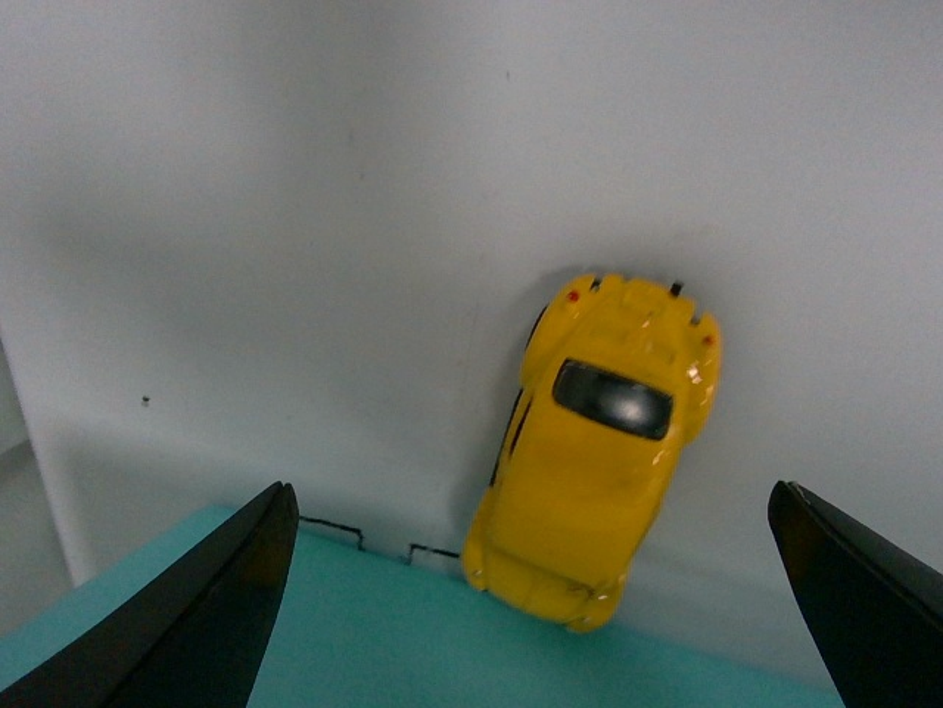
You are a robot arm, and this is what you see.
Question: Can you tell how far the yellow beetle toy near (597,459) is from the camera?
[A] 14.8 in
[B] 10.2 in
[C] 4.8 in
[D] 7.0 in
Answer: [C]

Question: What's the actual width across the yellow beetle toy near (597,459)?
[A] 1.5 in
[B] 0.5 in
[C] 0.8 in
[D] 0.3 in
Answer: [A]

